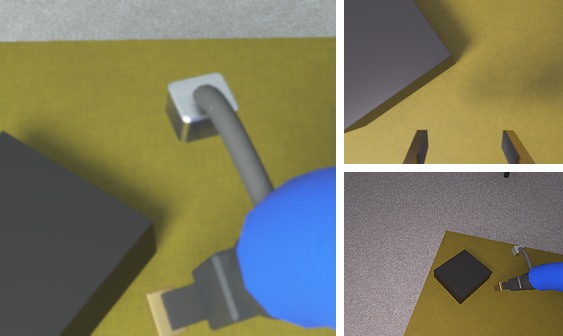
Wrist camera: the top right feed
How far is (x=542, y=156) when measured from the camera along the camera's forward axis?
0.686 ft

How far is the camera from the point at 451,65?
0.733ft

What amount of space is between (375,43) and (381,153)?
0.18 m

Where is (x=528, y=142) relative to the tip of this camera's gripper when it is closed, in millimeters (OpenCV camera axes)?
(101, 33, 66)

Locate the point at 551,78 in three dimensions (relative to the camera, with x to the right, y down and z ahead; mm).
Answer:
(150, -6, 214)

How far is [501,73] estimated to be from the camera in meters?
0.22

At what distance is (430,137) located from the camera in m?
0.23

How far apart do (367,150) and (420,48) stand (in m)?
0.20

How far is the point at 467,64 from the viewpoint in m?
0.23

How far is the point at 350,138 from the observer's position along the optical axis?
0.25m

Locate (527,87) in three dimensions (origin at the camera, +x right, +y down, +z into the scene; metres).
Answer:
(0.115, 0.009, 0.217)

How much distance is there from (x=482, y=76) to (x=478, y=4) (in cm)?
12.1

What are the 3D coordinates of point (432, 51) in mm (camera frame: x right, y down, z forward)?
(-27, -40, 180)

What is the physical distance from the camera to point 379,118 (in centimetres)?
24.4

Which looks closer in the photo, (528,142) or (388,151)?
(528,142)

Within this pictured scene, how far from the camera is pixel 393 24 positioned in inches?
7.44

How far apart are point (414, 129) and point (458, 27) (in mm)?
187

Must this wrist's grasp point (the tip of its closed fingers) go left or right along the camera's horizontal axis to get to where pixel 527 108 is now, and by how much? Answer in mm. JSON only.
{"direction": "right", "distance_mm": 102}

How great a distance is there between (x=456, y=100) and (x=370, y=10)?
18.1 centimetres

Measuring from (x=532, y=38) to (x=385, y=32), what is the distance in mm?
219

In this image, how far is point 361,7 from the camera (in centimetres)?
19.6

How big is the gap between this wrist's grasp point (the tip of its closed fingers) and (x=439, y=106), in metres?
0.09

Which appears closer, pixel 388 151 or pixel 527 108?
pixel 527 108

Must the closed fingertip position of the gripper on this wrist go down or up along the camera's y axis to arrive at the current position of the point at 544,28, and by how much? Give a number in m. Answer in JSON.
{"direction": "up", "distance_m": 0.144}
